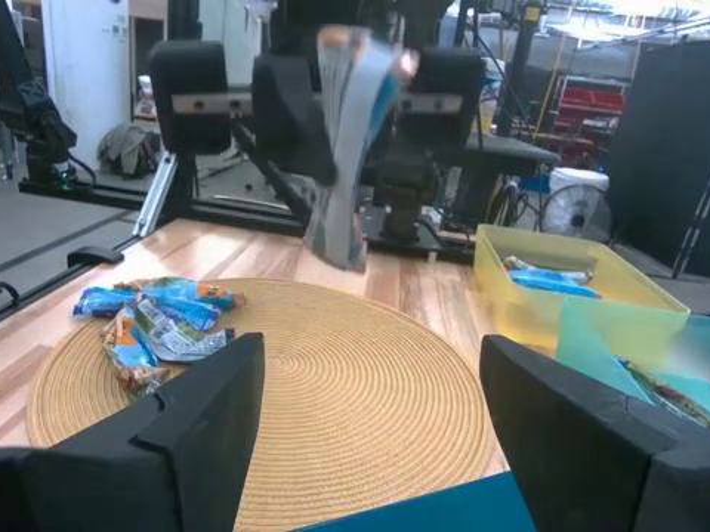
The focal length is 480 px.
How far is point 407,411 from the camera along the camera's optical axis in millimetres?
390

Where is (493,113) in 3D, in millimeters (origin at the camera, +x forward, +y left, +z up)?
(1514, -427, 475)

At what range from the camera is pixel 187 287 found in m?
0.489

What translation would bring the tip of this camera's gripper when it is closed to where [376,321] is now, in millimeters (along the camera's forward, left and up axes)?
(420, -18, -42)

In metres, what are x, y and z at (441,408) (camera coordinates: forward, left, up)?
(0.401, -0.071, -0.118)

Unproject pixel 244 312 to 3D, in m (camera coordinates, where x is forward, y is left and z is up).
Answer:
(0.502, 0.117, -0.049)

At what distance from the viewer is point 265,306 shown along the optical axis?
524 millimetres

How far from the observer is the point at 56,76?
311.5 cm

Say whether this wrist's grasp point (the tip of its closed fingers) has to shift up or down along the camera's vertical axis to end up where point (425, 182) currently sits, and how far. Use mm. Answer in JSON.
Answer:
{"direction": "up", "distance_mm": 143}

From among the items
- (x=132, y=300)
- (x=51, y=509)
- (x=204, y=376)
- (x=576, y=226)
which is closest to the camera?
(x=51, y=509)

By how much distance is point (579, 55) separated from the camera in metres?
3.150

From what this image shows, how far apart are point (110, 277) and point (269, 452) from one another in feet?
1.060

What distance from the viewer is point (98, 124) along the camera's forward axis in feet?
11.547

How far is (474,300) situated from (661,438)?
57.1 cm

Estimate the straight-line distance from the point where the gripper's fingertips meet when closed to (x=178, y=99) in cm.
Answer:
21.2

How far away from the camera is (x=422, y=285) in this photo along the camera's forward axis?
64.7 cm

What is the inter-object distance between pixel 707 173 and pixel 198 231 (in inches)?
128.74

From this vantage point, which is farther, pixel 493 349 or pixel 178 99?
pixel 178 99

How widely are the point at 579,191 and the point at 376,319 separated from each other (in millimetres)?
2469

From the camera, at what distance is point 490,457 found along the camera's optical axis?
1.166 ft

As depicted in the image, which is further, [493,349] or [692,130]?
[692,130]

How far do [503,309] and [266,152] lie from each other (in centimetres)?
36.6

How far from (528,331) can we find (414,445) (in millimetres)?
234

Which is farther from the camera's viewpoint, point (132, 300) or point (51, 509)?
point (132, 300)

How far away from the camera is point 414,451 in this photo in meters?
0.349

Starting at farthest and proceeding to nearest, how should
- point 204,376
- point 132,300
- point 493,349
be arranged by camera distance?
point 132,300
point 493,349
point 204,376

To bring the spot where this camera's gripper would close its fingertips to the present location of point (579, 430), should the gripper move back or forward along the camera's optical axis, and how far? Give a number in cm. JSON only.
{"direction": "back", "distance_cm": 3.6}
